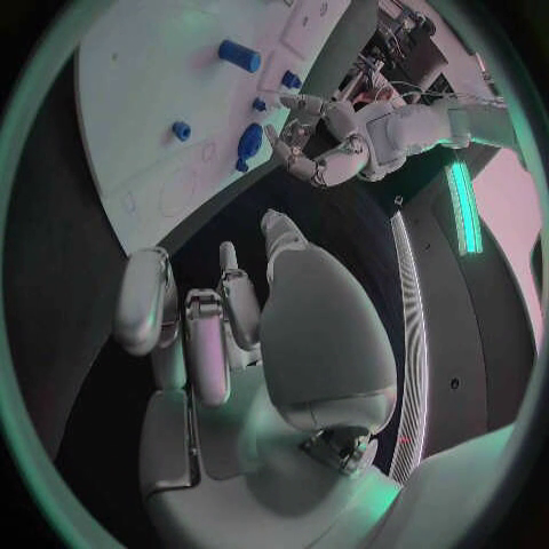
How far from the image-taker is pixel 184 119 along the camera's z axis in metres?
0.11

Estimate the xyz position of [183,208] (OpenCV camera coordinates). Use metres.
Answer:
(-0.137, -0.083, 0.212)

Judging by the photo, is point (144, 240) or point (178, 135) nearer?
point (178, 135)

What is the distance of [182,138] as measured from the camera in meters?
0.10

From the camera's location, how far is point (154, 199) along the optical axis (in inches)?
5.70

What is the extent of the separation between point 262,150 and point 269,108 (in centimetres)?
11.2

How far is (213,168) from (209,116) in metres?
0.08

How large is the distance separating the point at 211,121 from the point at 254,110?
0.09m

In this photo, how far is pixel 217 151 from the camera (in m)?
0.20

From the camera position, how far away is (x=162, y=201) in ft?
0.53

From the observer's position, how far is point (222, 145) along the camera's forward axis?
0.642ft

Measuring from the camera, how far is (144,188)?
4.74 inches

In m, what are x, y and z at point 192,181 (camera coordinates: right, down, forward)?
(-0.112, -0.108, 0.191)

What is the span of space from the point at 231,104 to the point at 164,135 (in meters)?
0.10

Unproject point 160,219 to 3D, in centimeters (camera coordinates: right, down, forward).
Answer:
(-15.1, -6.1, 17.5)

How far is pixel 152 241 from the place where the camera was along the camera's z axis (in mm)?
184

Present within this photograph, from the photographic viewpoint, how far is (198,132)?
13.8 cm

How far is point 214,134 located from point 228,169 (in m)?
0.09

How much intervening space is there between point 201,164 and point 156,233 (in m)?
0.10
